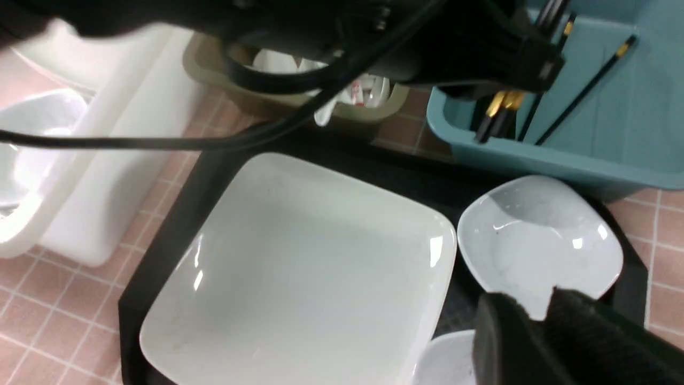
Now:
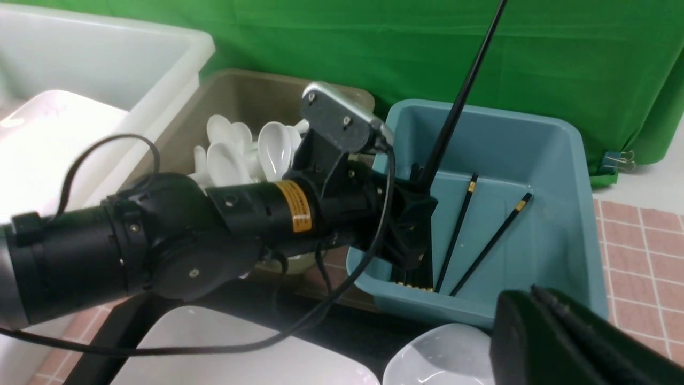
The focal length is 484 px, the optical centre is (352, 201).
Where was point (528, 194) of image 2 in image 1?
[632, 37]
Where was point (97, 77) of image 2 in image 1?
out of view
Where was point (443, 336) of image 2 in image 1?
[522, 187]
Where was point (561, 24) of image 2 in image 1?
out of view
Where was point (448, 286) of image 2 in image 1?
[533, 137]
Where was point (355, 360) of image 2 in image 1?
[430, 207]
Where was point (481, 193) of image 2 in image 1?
[578, 36]
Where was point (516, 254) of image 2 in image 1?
[610, 105]
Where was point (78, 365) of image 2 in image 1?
[175, 203]
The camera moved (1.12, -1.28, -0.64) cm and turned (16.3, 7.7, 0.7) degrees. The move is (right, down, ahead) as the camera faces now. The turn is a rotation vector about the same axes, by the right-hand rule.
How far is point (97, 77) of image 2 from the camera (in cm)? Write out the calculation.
In image 1: out of view, so can't triangulate
Depth ≈ 68.1 cm
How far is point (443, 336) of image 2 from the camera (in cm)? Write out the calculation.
In image 1: (522, 187)
Lens distortion: small
Corrected for the turn = (522, 187) rotated by (-16.3, -7.7, -0.7) degrees = (456, 324)
Parallax in x = 456 - 443 = 13 px
Pixels from centre = 456 - 352 = 104 px
Depth = (focal length * move right - pixels from centre * move ahead) / parallax = (484 * 1.12 - 104 * (-0.64)) / 13 = (542.08 - (-66.56)) / 13 = 608.64 / 13 = 46.8 cm
